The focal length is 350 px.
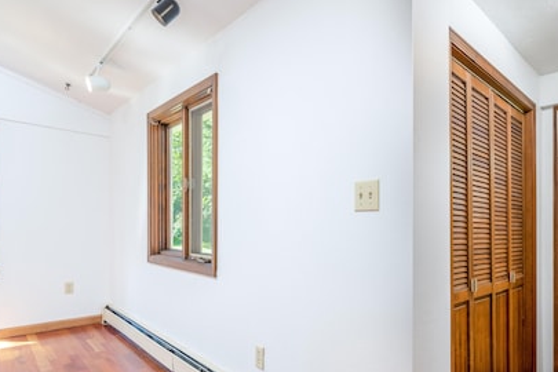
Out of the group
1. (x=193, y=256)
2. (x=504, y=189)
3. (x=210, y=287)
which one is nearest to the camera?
(x=504, y=189)

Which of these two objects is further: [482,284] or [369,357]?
[482,284]

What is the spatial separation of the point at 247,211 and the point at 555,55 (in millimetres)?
2096

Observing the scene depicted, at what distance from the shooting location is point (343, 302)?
141 cm

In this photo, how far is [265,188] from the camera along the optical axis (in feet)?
6.35

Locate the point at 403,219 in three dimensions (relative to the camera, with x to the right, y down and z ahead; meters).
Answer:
(0.45, 0.12, 1.21)

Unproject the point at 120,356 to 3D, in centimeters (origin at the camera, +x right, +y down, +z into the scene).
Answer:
(-129, 143, 305)

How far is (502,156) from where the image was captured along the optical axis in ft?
6.16

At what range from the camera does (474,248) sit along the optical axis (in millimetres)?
1562

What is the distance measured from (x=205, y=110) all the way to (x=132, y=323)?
2081 mm

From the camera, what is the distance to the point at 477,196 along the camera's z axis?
162 cm

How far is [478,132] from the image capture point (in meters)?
1.68

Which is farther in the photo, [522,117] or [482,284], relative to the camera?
[522,117]

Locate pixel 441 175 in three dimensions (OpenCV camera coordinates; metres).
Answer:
(0.65, -0.04, 1.33)

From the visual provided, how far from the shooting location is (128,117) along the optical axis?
3997 mm

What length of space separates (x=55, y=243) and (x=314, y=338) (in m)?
3.54

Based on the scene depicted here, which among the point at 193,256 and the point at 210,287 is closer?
the point at 210,287

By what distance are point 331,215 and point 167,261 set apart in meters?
1.91

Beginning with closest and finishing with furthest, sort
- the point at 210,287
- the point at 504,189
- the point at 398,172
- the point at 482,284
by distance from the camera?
the point at 398,172 → the point at 482,284 → the point at 504,189 → the point at 210,287

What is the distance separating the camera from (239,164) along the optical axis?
2.17 metres

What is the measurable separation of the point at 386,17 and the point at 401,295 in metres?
1.04

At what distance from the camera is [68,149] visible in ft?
13.8

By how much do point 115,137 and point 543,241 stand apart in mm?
4290
